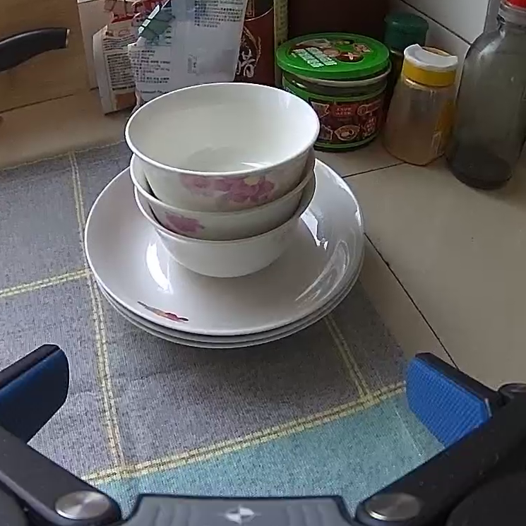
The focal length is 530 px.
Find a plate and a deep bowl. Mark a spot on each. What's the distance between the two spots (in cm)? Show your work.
Plate: at (133, 268), depth ≈ 34.2 cm
Deep bowl: at (223, 147), depth ≈ 34.1 cm
Difference in the image plane ≈ 9.9 cm
Depth difference = 34.2 - 34.1 = 0.1 cm
Distance = √(difference in the image plane² + depth difference²) = √(9.9² + 0.1²) = 9.9 cm
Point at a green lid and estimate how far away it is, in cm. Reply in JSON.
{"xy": [329, 54], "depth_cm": 44.9}
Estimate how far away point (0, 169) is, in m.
0.472
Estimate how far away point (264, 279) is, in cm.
33.2
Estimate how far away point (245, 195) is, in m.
0.268
